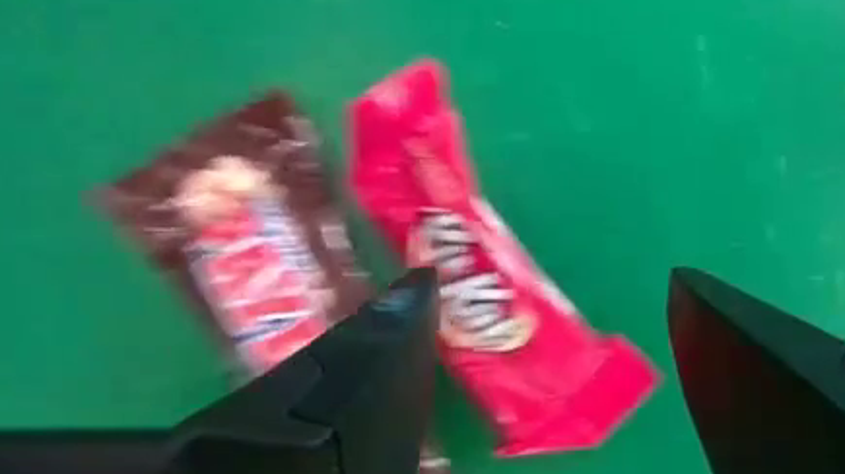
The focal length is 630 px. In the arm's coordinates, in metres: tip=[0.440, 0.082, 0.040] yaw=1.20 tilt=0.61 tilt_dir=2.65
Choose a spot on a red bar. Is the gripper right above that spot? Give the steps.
Red bar: at (484, 286)
Going straight down, the gripper lands at: (551, 311)
Error right in the image ≈ -0.015 m
Error up in the image ≈ 0.005 m
Image right, in the arm's axes = (cos(yaw), sin(yaw)) = (cos(1.20), sin(1.20)) = (0.362, 0.932)
Image up, in the arm's axes = (-sin(yaw), cos(yaw)) = (-0.932, 0.362)
Move = error right × image right + error up × image up = -0.015 × (0.362, 0.932) + 0.005 × (-0.932, 0.362) = (-0.010, -0.012) m
Goal = tip + move = (0.440, 0.082) + (-0.010, -0.012) = (0.430, 0.070) m
Length of the move = √((-0.010)² + (-0.012)²) = 0.016 m
Lined up (within 0.02 m)? 0.016 < 0.02, so yes
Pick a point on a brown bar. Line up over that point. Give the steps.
Brown bar: at (261, 276)
Going straight down, the gripper lands at: (551, 311)
Error right in the image ≈ -0.058 m
Error up in the image ≈ 0.005 m
Image right, in the arm's axes = (cos(yaw), sin(yaw)) = (cos(1.20), sin(1.20)) = (0.362, 0.932)
Image up, in the arm's axes = (-sin(yaw), cos(yaw)) = (-0.932, 0.362)
Move = error right × image right + error up × image up = -0.058 × (0.362, 0.932) + 0.005 × (-0.932, 0.362) = (-0.026, -0.052) m
Goal = tip + move = (0.440, 0.082) + (-0.026, -0.052) = (0.414, 0.030) m
Length of the move = √((-0.026)² + (-0.052)²) = 0.058 m
Lined up to begin with (within 0.02 m)? 0.058 ≥ 0.02, so no
